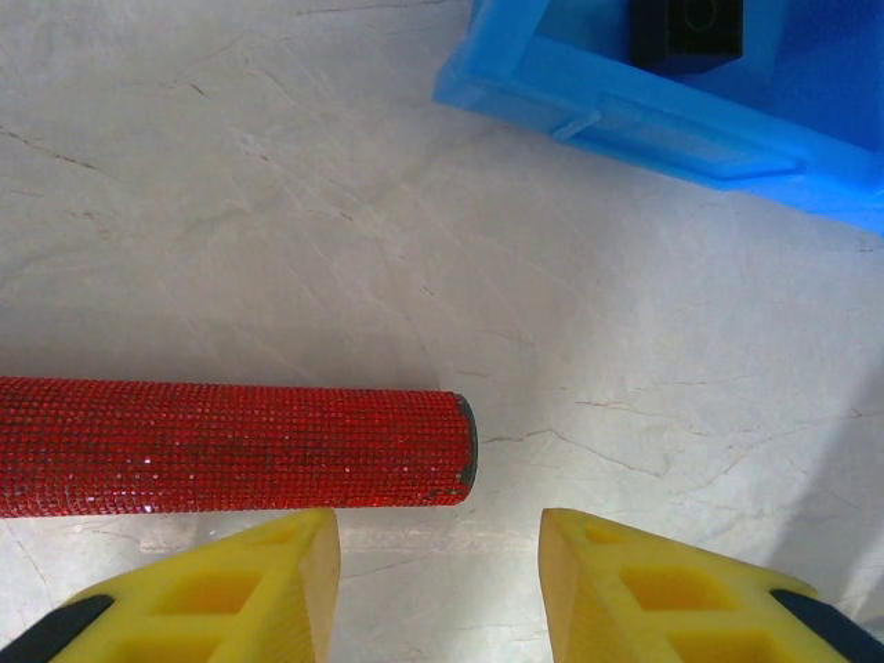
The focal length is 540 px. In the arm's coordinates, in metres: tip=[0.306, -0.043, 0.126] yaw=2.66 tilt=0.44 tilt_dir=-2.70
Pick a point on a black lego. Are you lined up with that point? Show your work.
Black lego: at (687, 28)
Where the gripper would land: (368, 425)
Gap right in the image: about 0.113 m
Gap up in the image: about 0.128 m
Image right, in the arm's axes = (cos(yaw), sin(yaw)) = (cos(2.66), sin(2.66)) = (-0.886, 0.463)
Image up, in the arm's axes = (-sin(yaw), cos(yaw)) = (-0.463, -0.886)
Move = gap right * image right + gap up * image up = 0.113 * (-0.886, 0.463) + 0.128 * (-0.463, -0.886) = (-0.159, -0.061) m
Goal = tip + move = (0.306, -0.043) + (-0.159, -0.061) = (0.147, -0.104) m
Length of the move = sqrt((-0.159)^2 + (-0.061)^2) = 0.170 m
Lined up (within 0.02 m)? 0.170 >= 0.02, so no
